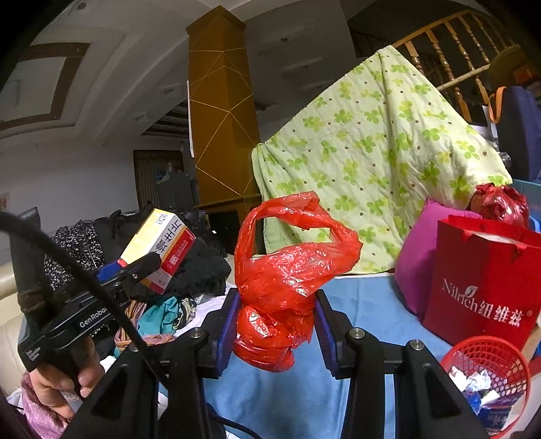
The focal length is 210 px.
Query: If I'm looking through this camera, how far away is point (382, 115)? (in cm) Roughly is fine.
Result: Estimated at 94 cm.
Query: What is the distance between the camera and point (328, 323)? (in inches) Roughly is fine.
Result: 3 in.
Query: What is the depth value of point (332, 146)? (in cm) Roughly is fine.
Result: Somewhere near 113 cm.
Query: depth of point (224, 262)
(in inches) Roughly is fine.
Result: About 42 in from the camera.
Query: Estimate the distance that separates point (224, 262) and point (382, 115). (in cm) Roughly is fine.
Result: Close to 124 cm.
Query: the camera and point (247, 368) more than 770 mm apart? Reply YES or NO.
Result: NO
